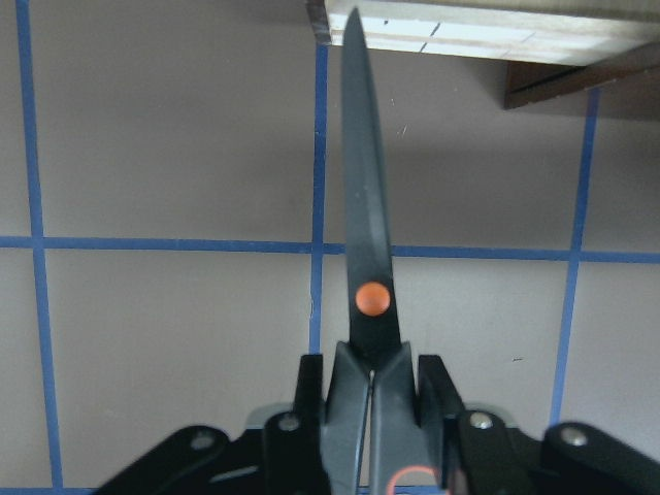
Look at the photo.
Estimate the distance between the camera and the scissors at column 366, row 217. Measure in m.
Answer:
Roughly 0.144m from the viewpoint.
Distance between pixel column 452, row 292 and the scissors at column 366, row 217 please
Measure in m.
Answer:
0.314m
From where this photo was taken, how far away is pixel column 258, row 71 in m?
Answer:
The camera is 0.401m from pixel column 258, row 71.
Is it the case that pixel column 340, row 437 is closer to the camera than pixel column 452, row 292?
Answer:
Yes.
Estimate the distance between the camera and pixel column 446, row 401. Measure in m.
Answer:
About 0.128m.
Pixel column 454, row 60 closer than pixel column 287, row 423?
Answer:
No.
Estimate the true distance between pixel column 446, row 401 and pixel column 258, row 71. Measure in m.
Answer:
It's about 0.345m.
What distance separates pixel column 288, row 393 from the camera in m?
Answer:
Estimated at 0.444m.
